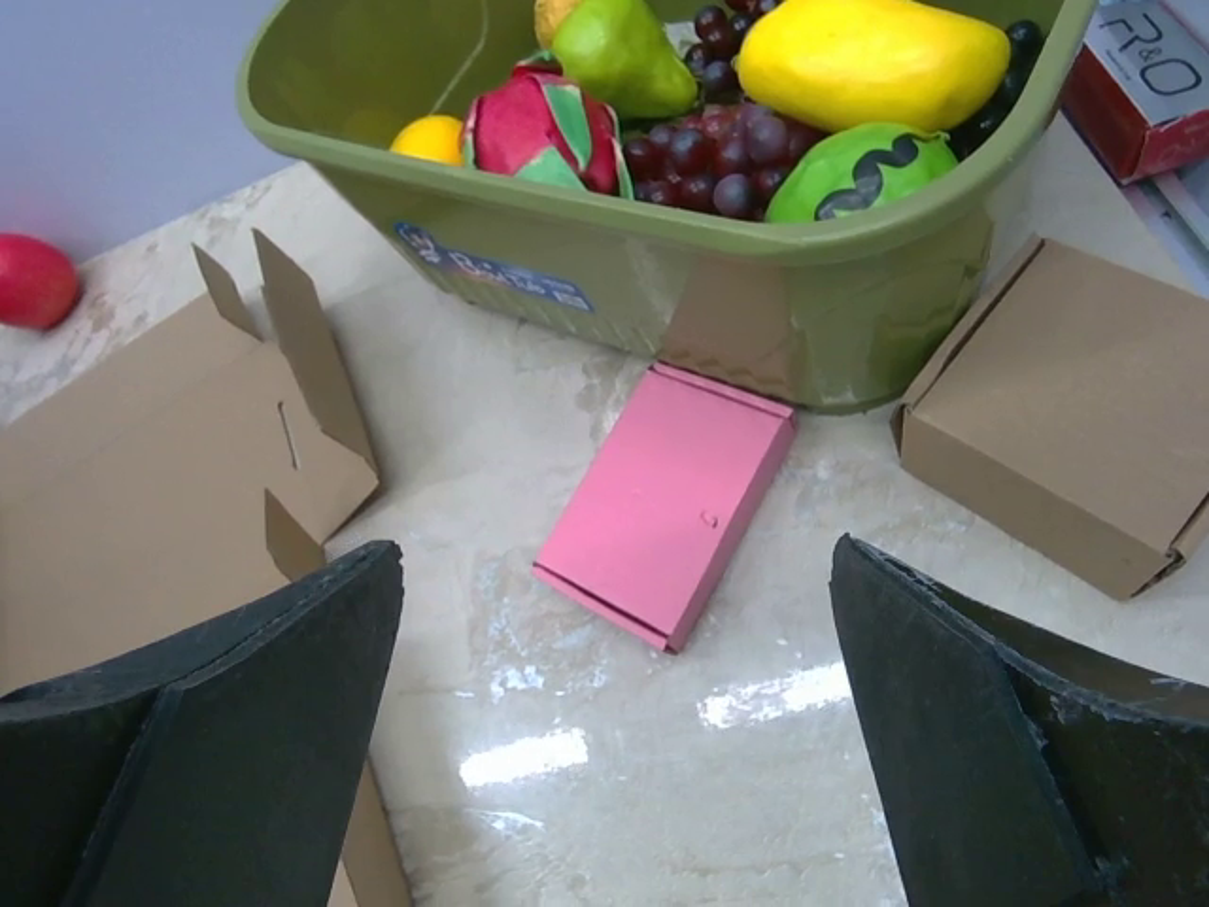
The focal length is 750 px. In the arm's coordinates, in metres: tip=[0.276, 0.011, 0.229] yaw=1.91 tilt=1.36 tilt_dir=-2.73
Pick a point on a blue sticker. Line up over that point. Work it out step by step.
Blue sticker: pixel (480, 269)
Spot straight below the gripper: (774, 713)
Offset right in the image ≈ -0.119 m
Offset up in the image ≈ 0.216 m
Image right, in the arm's axes = (cos(yaw), sin(yaw)) = (cos(1.91), sin(1.91)) = (-0.333, 0.943)
Image up, in the arm's axes = (-sin(yaw), cos(yaw)) = (-0.943, -0.333)
Move = offset right × image right + offset up × image up = -0.119 × (-0.333, 0.943) + 0.216 × (-0.943, -0.333) = (-0.164, -0.184) m
Goal = tip + move = (0.276, 0.011) + (-0.164, -0.184) = (0.112, -0.173) m
Distance to move = √((-0.164)² + (-0.184)²) = 0.246 m
Lined up before the move (within 0.02 m)? 0.246 ≥ 0.02, so no
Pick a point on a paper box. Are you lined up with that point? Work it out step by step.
Paper box: pixel (1055, 416)
Spot straight below the gripper: (774, 713)
Offset right in the image ≈ 0.127 m
Offset up in the image ≈ 0.095 m
Image right, in the arm's axes = (cos(yaw), sin(yaw)) = (cos(1.91), sin(1.91)) = (-0.333, 0.943)
Image up, in the arm's axes = (-sin(yaw), cos(yaw)) = (-0.943, -0.333)
Move = offset right × image right + offset up × image up = 0.127 × (-0.333, 0.943) + 0.095 × (-0.943, -0.333) = (-0.132, 0.088) m
Goal = tip + move = (0.276, 0.011) + (-0.132, 0.088) = (0.144, 0.099) m
Distance to move = √((-0.132)² + 0.088²) = 0.159 m
Lined up (within 0.02 m)? 0.159 ≥ 0.02, so no
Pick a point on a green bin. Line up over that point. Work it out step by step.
Green bin: pixel (820, 316)
Spot straight below the gripper: (774, 713)
Offset right in the image ≈ 0.046 m
Offset up in the image ≈ 0.125 m
Image right, in the arm's axes = (cos(yaw), sin(yaw)) = (cos(1.91), sin(1.91)) = (-0.333, 0.943)
Image up, in the arm's axes = (-sin(yaw), cos(yaw)) = (-0.943, -0.333)
Move = offset right × image right + offset up × image up = 0.046 × (-0.333, 0.943) + 0.125 × (-0.943, -0.333) = (-0.133, 0.002) m
Goal = tip + move = (0.276, 0.011) + (-0.133, 0.002) = (0.143, 0.013) m
Distance to move = √((-0.133)² + 0.002²) = 0.133 m
Lined up before the move (within 0.02 m)? 0.133 ≥ 0.02, so no
